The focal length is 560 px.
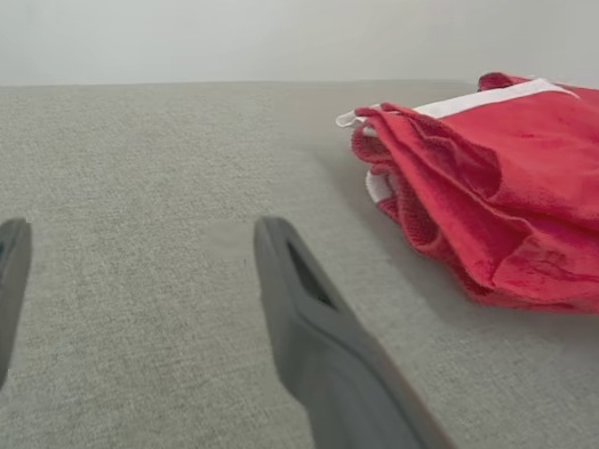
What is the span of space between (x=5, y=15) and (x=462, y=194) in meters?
0.471

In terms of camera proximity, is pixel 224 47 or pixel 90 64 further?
pixel 224 47

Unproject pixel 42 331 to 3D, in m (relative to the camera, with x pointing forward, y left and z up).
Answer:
(0.180, 0.086, -0.038)

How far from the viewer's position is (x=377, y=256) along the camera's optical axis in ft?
0.938

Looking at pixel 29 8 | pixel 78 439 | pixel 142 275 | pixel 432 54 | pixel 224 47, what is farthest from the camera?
pixel 432 54

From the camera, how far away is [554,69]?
1078mm

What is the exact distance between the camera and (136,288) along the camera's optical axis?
211mm

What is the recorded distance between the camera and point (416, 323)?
0.839ft

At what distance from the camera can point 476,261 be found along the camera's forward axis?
25.2 centimetres

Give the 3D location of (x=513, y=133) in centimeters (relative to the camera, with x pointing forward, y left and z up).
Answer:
(31.6, -10.4, 4.7)

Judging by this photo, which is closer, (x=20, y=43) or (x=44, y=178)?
(x=44, y=178)

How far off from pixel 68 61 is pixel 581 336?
0.516 metres

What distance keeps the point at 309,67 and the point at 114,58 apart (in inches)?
10.99

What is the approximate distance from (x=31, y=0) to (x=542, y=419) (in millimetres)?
535

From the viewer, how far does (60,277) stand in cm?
20.2

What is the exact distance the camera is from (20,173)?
0.818ft

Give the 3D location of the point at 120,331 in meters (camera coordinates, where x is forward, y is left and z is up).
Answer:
(0.193, 0.062, -0.039)

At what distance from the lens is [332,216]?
0.995ft

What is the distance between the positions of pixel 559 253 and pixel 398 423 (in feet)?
0.657

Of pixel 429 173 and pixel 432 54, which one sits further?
pixel 432 54

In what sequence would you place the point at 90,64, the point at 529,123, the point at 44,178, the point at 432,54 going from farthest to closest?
1. the point at 432,54
2. the point at 90,64
3. the point at 529,123
4. the point at 44,178

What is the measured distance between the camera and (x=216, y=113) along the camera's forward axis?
384mm
